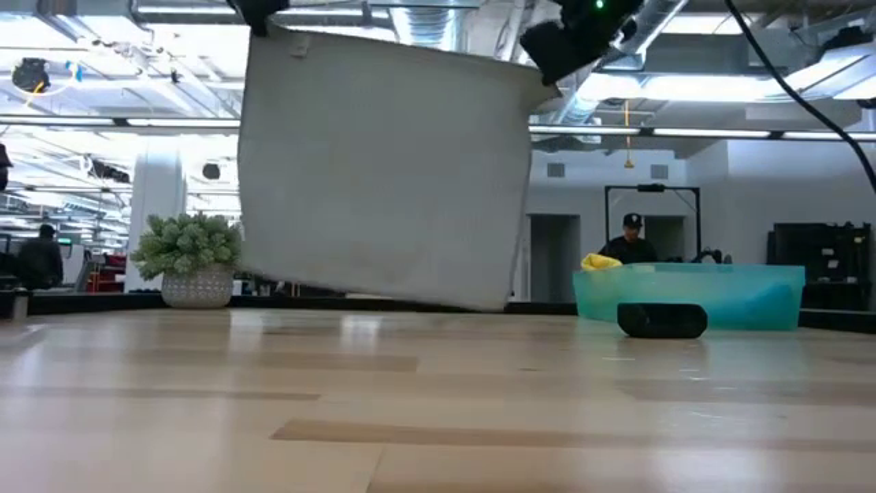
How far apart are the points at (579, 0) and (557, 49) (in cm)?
7.2
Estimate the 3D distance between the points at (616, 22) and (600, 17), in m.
0.020
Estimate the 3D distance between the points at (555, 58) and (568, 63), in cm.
1.8
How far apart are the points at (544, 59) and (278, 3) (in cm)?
30.1
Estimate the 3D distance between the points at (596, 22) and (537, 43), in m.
0.074
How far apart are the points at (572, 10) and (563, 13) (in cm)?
1.3
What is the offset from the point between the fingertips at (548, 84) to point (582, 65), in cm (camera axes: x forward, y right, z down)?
-7.1, 2.4, 0.3
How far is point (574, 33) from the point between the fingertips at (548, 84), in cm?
9.9
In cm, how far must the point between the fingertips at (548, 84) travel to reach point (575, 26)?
10.2
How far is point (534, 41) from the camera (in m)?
0.485
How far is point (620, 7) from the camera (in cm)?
47.1
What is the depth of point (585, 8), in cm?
49.5
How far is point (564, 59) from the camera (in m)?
0.479
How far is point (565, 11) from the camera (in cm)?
51.0
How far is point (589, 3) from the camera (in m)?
0.489
